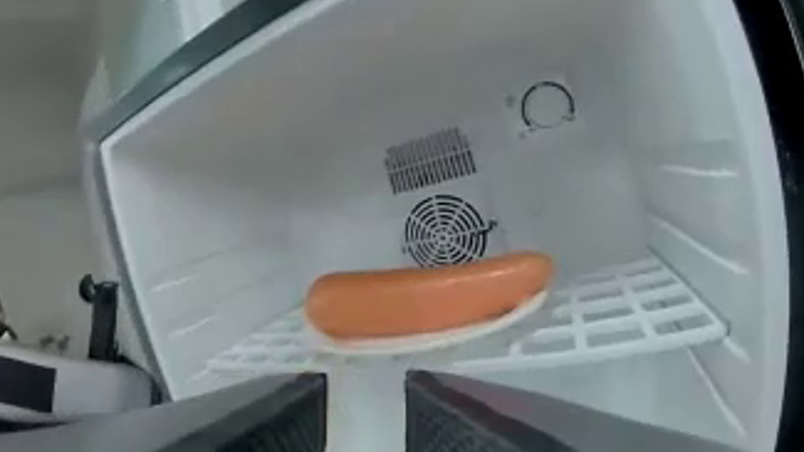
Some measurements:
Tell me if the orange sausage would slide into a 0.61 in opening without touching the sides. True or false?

False.

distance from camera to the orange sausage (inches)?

8.7 in.

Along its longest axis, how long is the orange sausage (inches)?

6.3 in.

